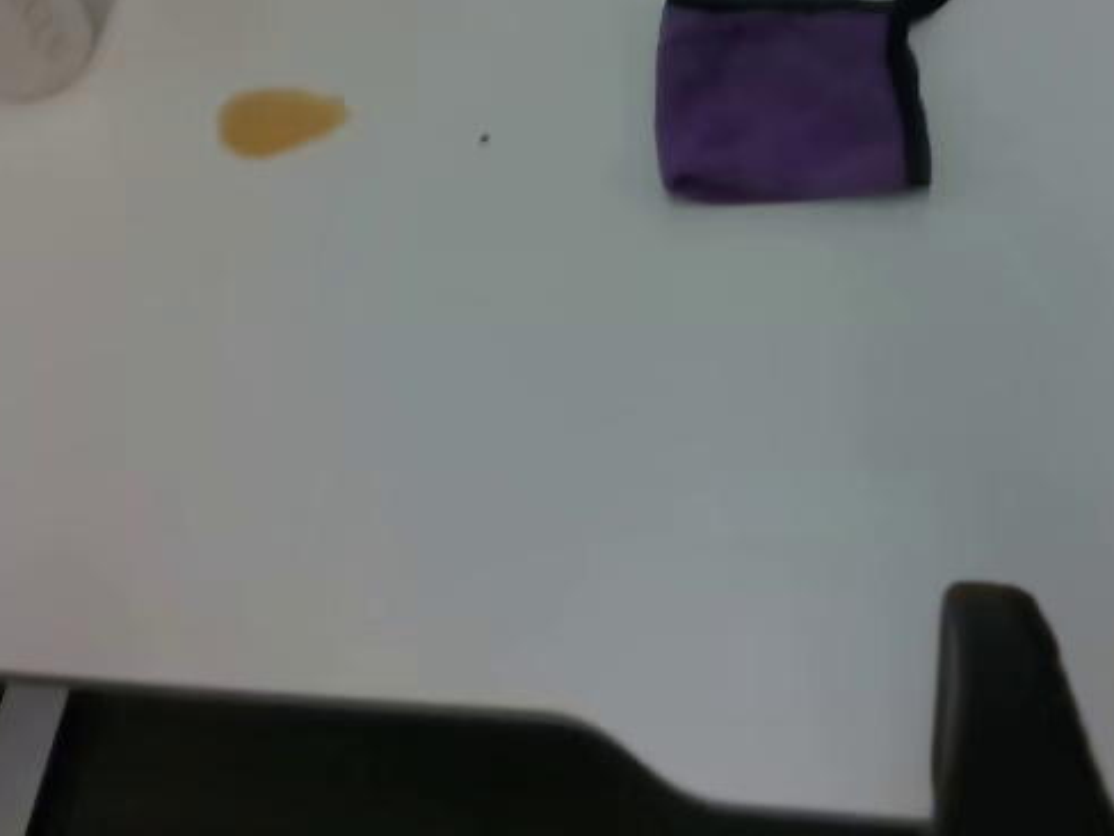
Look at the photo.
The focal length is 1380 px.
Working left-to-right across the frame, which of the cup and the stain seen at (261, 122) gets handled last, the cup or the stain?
the stain
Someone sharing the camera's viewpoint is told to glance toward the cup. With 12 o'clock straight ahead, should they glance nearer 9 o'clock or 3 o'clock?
9 o'clock
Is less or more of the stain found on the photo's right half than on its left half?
less
